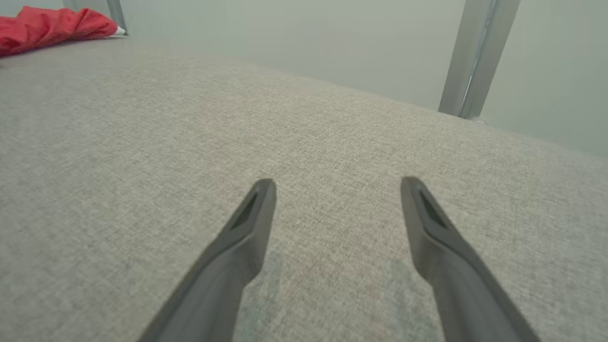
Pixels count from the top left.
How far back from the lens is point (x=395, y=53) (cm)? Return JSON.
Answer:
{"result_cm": 54.1}
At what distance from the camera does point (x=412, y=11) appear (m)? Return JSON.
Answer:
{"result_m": 0.491}
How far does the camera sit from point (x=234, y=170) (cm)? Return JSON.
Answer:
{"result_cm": 16.7}
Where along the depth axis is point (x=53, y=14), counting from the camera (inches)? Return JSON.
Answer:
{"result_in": 15.4}
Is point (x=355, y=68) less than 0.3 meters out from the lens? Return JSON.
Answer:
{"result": false}
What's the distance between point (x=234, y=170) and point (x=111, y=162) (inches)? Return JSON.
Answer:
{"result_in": 2.7}
